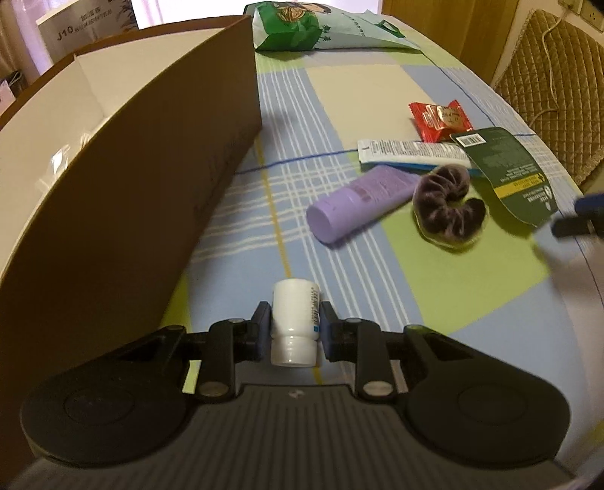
How far would I have to move to get from the small bottle seen at (295,323) to the purple tube seen at (359,199) in a straight line? Use a full sentence. Answer: Measured in 3D, the distance from the small bottle seen at (295,323) to the purple tube seen at (359,199) is 9.3 cm.
How far back from the lens is the white tube seen at (411,150)? Use a full sentence. Answer: By my estimate, the white tube seen at (411,150) is 22.1 cm from the camera.
Please report the distance between the lens and the point at (511,163). Use a full sentence. Answer: The point at (511,163) lies at roughly 19.8 cm from the camera.
How far away from the viewer does the big brown cardboard box seen at (132,196) sit? Use a full sentence. Answer: Along the camera's viewing axis, the big brown cardboard box seen at (132,196) is 11.9 cm out.
What is the distance between the checked cloth seen at (453,301) and the big brown cardboard box seen at (132,196), measured point to point? Use a full sentence. Answer: distance from the checked cloth seen at (453,301) to the big brown cardboard box seen at (132,196) is roughly 20.5 cm
Depth of the red snack packet seen at (439,120) from the viewer? Use a full sentence. Answer: In camera coordinates, the red snack packet seen at (439,120) has a depth of 23.9 cm.
The white tube seen at (411,150) from the point at (383,319), distance? Use a full sentence. Answer: The actual distance between the white tube seen at (411,150) and the point at (383,319) is close to 14.5 cm.
If I'm looking through this camera, how far away is the small bottle seen at (295,323)? Use a full sentence. Answer: Seen from the camera, the small bottle seen at (295,323) lies at a depth of 13.6 cm.
